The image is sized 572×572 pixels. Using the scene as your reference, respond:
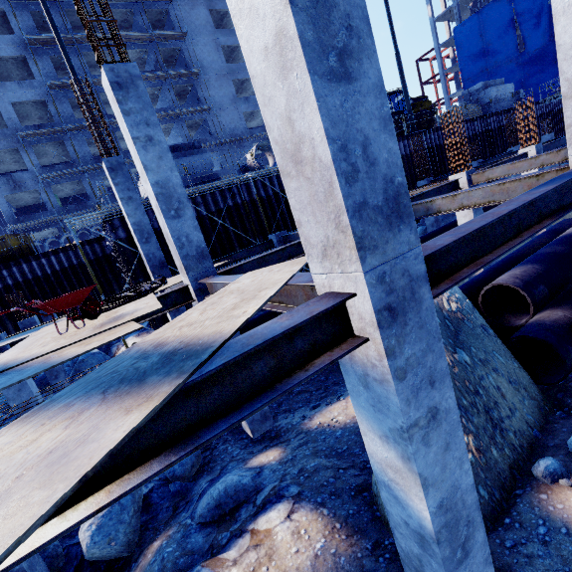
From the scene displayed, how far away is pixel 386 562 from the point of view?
164 inches

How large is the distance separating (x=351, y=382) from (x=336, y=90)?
7.22 ft

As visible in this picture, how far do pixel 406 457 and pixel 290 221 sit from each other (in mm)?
17062

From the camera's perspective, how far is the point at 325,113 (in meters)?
1.95

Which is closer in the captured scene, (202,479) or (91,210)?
(202,479)

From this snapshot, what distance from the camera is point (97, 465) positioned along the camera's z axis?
1.17 metres

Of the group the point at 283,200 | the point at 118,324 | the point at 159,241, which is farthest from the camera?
the point at 283,200

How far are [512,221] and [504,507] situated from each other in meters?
3.66

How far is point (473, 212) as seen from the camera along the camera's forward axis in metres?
11.4

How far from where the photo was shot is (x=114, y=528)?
6.01 m

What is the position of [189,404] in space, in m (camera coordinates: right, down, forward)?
(-0.57, 0.70, 1.83)

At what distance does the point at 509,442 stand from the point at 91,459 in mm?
5538

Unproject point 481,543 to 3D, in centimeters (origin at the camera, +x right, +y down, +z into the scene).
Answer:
(183, 242, 295)

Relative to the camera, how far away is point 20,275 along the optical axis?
18.6 m

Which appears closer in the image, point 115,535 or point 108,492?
point 108,492

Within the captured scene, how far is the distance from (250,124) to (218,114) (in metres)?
10.4

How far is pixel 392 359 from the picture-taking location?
90.2 inches

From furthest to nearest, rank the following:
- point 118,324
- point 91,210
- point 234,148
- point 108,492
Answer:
point 234,148 → point 91,210 → point 118,324 → point 108,492

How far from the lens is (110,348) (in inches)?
616

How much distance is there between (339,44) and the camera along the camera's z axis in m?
2.00

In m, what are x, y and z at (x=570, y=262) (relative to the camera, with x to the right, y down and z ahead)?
(6.05, -0.50, 6.96)

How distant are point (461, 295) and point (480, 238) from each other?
3189 millimetres
